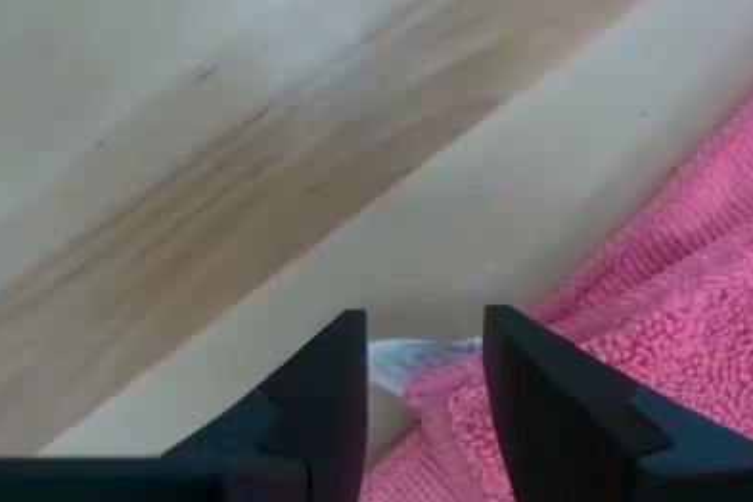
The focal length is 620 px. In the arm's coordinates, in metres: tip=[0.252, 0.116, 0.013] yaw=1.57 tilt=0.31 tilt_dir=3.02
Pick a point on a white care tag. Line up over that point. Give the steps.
White care tag: at (401, 357)
Going straight down, the gripper lands at: (410, 313)
Gap right in the image ≈ -0.003 m
Gap up in the image ≈ -0.009 m
Image right, in the arm's axes = (cos(yaw), sin(yaw)) = (cos(1.57), sin(1.57)) = (0.001, 1.000)
Image up, in the arm's axes = (-sin(yaw), cos(yaw)) = (-1.000, 0.001)
Move = gap right × image right + gap up × image up = -0.003 × (0.001, 1.000) + (-0.009) × (-1.000, 0.001) = (0.009, -0.003) m
Goal = tip + move = (0.252, 0.116) + (0.009, -0.003) = (0.261, 0.113) m
Distance to move = √(0.009² + (-0.003)²) = 0.009 m
Lined up to begin with (within 0.02 m)? 0.009 < 0.02, so yes
